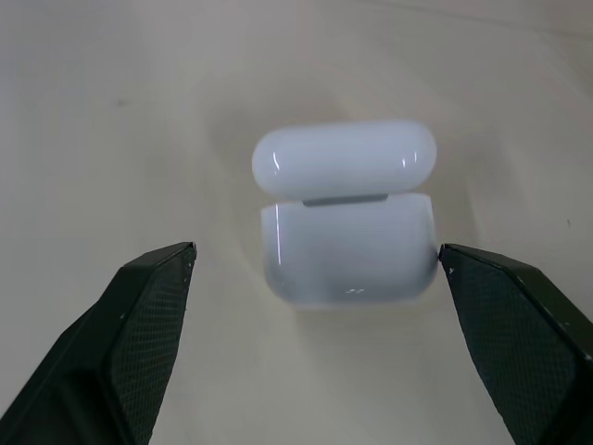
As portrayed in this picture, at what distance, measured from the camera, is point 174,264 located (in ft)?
0.28

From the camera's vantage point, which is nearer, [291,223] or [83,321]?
[83,321]

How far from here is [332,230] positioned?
0.09 meters

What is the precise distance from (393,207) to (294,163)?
0.092ft

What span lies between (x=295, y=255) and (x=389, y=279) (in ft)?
0.08

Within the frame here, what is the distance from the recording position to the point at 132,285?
2.68 inches

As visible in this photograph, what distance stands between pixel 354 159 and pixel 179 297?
0.174ft

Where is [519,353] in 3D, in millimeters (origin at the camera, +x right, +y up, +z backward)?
(43, -25, -67)

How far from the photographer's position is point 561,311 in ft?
0.20

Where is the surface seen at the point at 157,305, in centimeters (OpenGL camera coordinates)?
(-2.7, -1.6, -7.2)

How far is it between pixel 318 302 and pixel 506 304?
1.61 inches

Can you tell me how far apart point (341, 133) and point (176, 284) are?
0.05m

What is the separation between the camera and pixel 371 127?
0.292ft

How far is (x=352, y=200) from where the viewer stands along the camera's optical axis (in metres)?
0.09

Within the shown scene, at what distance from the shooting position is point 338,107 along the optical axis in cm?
13.0

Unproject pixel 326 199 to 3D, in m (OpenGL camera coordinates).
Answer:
(0.008, 0.006, -0.092)

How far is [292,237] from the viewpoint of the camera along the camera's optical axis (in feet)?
0.30

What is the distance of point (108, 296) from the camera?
0.217ft

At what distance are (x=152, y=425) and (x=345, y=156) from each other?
0.07 m

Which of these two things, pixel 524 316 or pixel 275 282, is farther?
pixel 275 282
